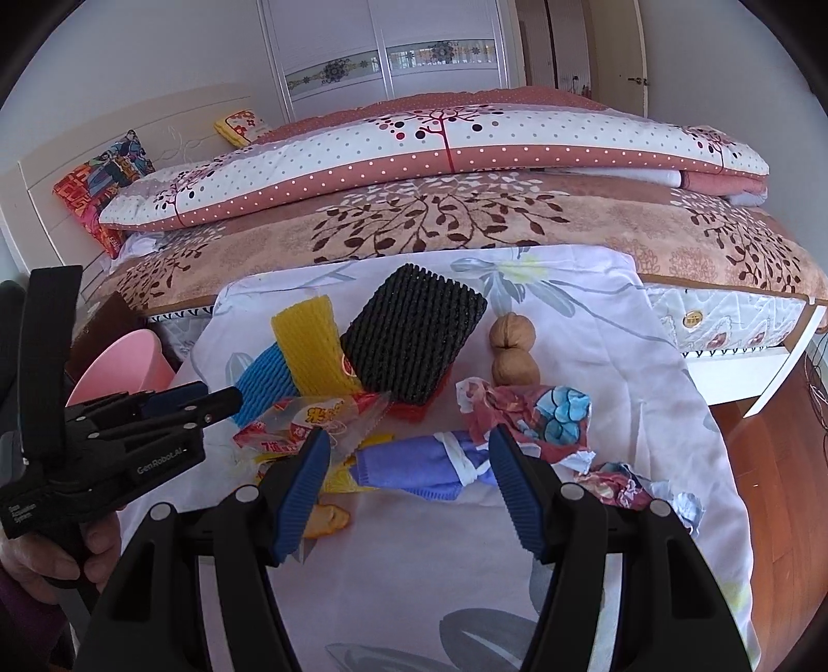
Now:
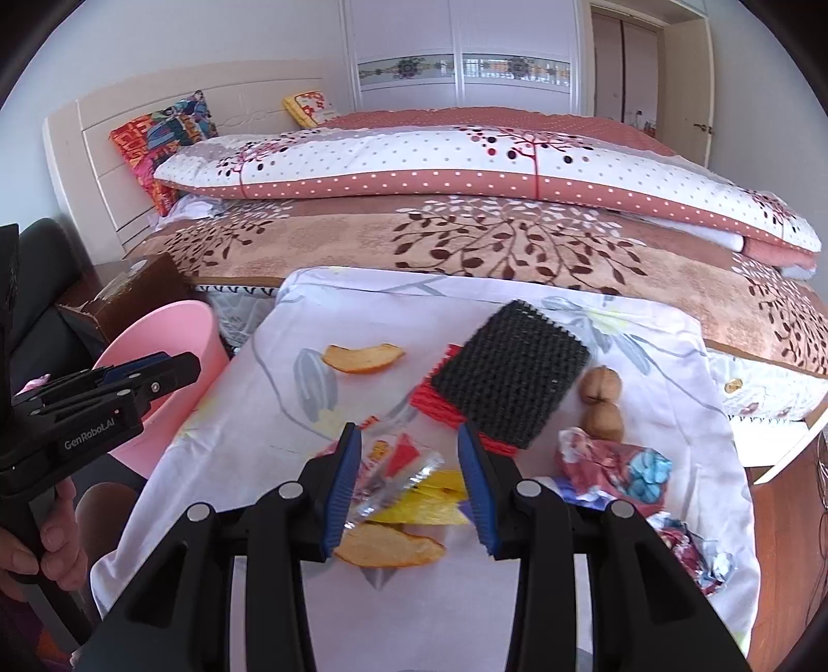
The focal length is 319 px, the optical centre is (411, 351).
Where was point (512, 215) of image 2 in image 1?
[426, 192]
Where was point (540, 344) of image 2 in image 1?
[429, 300]
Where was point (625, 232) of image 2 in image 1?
[547, 186]
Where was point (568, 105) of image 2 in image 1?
[497, 80]
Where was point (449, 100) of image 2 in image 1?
[379, 95]
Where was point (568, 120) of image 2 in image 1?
[494, 94]
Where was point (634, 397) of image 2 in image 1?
[557, 340]
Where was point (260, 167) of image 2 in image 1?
[191, 194]
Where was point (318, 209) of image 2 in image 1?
[247, 224]
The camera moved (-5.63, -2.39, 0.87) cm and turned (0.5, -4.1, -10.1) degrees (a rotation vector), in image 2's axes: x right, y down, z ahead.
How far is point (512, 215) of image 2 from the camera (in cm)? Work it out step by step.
Same point in image 1: (426, 192)
Lens distortion: too large to triangulate
Depth ≈ 43.9 cm
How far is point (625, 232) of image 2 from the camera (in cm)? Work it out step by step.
Same point in image 1: (547, 186)
Lens distortion: too large to triangulate
Depth ≈ 40.4 cm
